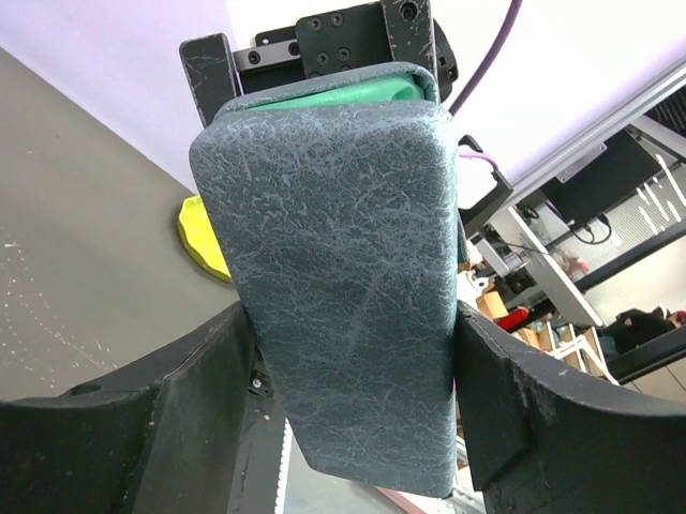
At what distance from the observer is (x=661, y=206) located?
405.3 cm

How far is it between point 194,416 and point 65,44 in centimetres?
86.4

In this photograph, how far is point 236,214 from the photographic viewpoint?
11.6cm

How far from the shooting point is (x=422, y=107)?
9.9 centimetres

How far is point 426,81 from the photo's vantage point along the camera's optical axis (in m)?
0.127

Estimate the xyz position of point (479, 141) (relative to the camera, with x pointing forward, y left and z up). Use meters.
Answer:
(0.810, -0.255, 0.225)

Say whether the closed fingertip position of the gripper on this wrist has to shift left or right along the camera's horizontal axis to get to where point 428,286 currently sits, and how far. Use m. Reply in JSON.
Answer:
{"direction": "right", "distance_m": 0.021}

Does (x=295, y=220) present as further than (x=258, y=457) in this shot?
No

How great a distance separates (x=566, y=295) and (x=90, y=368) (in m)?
0.981

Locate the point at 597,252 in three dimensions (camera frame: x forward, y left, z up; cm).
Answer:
(421.3, -252.7, 5.5)

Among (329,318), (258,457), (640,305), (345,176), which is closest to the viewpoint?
(345,176)

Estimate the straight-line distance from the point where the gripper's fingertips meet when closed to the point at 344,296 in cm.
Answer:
2.5

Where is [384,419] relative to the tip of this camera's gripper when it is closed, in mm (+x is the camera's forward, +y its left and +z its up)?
(0, -12, -39)

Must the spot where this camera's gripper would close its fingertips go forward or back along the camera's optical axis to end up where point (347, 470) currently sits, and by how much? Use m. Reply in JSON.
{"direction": "forward", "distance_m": 0.024}

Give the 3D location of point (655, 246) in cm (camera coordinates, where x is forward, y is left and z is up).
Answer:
(391.4, -290.2, 10.2)

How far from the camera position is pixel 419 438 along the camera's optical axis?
0.151 m

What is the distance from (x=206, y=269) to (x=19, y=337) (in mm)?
293

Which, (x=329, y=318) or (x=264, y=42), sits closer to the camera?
(x=329, y=318)

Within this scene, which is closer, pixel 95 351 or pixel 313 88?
pixel 313 88

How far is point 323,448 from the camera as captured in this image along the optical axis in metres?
0.167

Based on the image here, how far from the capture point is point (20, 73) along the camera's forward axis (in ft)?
2.153

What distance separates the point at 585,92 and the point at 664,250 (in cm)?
407.8

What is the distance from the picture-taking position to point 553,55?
712mm

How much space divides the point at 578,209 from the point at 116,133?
38.15 inches

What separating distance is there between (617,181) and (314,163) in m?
1.003

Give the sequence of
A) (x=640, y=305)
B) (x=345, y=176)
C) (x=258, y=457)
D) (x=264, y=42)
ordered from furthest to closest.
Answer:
1. (x=640, y=305)
2. (x=258, y=457)
3. (x=264, y=42)
4. (x=345, y=176)

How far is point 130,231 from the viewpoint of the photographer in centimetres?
63.3
